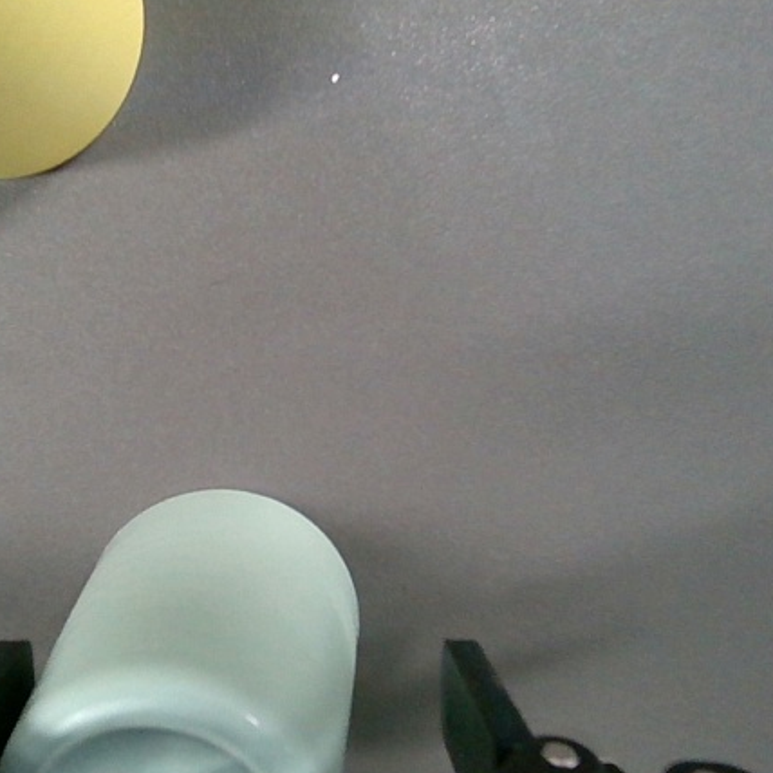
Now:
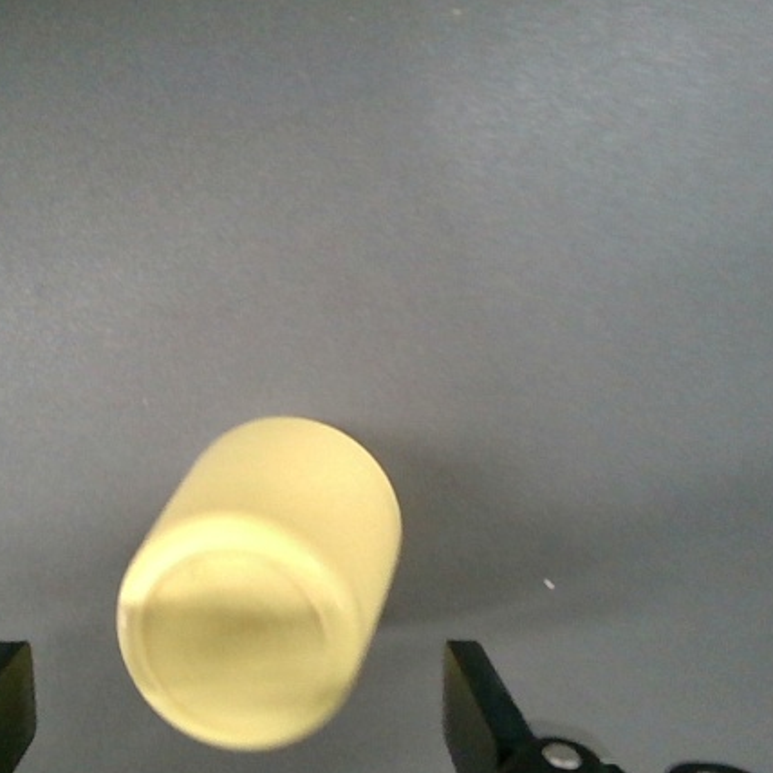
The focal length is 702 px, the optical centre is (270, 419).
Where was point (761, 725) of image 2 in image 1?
[614, 279]
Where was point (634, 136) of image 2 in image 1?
out of view
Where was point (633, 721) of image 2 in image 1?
[459, 283]
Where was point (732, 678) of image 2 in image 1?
[579, 214]
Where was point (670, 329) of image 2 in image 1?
out of view
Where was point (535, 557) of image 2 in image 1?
[328, 50]
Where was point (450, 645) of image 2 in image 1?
on the gripper
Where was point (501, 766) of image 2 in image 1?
on the gripper
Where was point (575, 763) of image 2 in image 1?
on the gripper
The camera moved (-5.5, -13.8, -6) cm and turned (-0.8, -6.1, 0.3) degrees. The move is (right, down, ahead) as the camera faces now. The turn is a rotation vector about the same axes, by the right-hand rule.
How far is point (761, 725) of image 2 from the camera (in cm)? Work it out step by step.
In image 1: (614, 279)
Lens distortion: small
With the camera's turn undone = (614, 279) rotated by (0.8, 6.1, -0.3) degrees = (713, 258)
Shift in y = 258 - 725 = -467 px
Pixels from centre = 258 - 419 = -161 px
Depth = (focal length * move down - pixels from centre * move ahead) / shift = (702 * (-13.8) - (-161) * (-6)) / (-467) = (-9687.6 - 966) / (-467) = -10653.6 / (-467) = 22.8 cm
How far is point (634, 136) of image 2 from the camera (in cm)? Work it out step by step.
In image 1: out of view, so can't triangulate
Estimated depth ~ 20.4 cm
